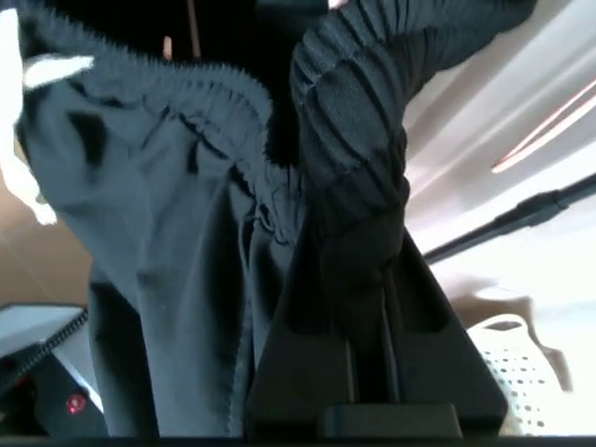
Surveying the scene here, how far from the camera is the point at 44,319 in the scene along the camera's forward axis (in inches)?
29.29

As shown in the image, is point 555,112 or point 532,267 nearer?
point 555,112

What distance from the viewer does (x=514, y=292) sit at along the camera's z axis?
925 mm

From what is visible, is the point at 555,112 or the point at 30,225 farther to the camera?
the point at 30,225

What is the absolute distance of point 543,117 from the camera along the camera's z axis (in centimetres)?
66.1

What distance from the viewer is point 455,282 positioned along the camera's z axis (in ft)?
3.55

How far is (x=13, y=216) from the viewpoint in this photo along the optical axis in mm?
969

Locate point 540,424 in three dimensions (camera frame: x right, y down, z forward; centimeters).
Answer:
(59.4, 49.1, 93.8)

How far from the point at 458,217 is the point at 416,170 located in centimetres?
15.5

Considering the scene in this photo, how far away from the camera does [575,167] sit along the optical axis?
624mm

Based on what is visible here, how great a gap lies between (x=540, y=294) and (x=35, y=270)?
1.15 m

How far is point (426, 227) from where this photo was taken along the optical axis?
108.1 centimetres

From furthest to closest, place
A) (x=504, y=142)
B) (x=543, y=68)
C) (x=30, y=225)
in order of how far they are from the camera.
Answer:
(x=30, y=225) → (x=504, y=142) → (x=543, y=68)

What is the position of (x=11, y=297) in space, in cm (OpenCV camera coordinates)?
(-64.1, 16.6, 92.5)

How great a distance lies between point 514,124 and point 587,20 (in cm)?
21.0

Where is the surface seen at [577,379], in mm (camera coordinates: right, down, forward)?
(681, 379, 928)

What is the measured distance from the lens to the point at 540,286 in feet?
2.79

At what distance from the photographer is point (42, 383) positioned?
728 millimetres

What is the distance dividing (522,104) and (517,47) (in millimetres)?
105

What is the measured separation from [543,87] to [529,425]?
81.6 cm

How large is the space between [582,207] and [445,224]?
358mm

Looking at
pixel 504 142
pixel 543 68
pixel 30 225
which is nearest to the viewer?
pixel 543 68
